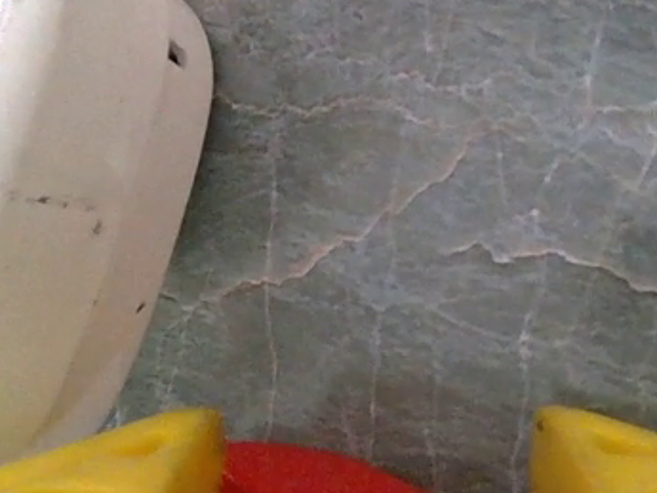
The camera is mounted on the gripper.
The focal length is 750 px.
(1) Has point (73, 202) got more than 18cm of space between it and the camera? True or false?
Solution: false
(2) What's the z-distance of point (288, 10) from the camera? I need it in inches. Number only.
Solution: 4.6
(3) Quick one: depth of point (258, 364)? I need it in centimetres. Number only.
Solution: 11.5
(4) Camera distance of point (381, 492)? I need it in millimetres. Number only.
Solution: 91
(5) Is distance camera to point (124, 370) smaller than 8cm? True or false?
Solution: false
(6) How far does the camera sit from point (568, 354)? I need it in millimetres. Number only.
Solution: 96
